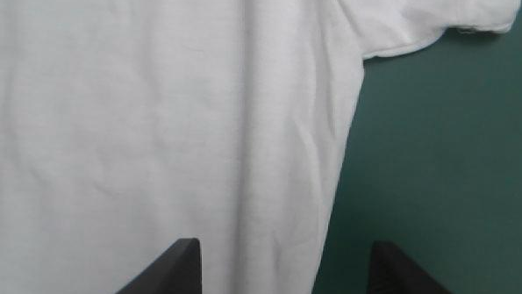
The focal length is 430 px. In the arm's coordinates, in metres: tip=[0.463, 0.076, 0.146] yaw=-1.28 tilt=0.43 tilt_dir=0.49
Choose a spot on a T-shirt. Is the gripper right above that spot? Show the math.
T-shirt: pixel (158, 99)
Where the gripper would land: (294, 241)
Error right in the picture ≈ -0.060 m
Error up in the picture ≈ 0.061 m
Picture right, in the arm's axes = (cos(yaw), sin(yaw)) = (cos(-1.28), sin(-1.28)) = (0.287, -0.958)
Picture up, in the arm's axes = (-sin(yaw), cos(yaw)) = (0.958, 0.287)
Move = error right × picture right + error up × picture up = -0.060 × (0.287, -0.958) + 0.061 × (0.958, 0.287) = (0.041, 0.075) m
Goal = tip + move = (0.463, 0.076) + (0.041, 0.075) = (0.504, 0.151) m
Distance to move = √(0.041² + 0.075²) = 0.085 m
Lined up (within 0.02 m)? 0.085 ≥ 0.02, so no
